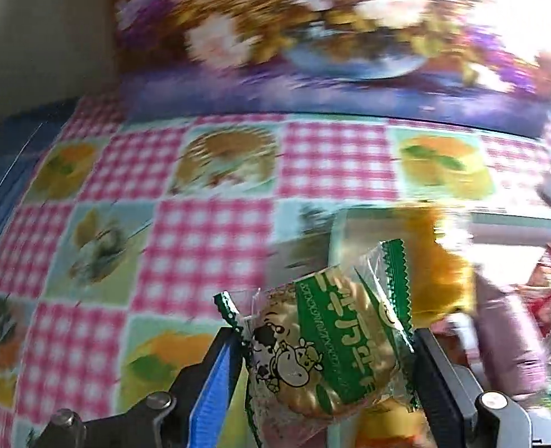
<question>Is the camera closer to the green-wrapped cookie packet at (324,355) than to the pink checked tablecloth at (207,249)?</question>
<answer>yes</answer>
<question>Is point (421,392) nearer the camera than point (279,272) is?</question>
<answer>yes</answer>
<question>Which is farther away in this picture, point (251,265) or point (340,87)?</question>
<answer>point (340,87)</answer>
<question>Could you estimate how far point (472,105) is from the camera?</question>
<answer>around 366 millimetres</answer>
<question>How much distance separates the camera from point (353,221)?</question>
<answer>around 289 millimetres</answer>
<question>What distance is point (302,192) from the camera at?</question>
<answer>around 339 millimetres</answer>
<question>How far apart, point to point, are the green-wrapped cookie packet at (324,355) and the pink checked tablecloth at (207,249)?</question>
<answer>around 226 millimetres</answer>
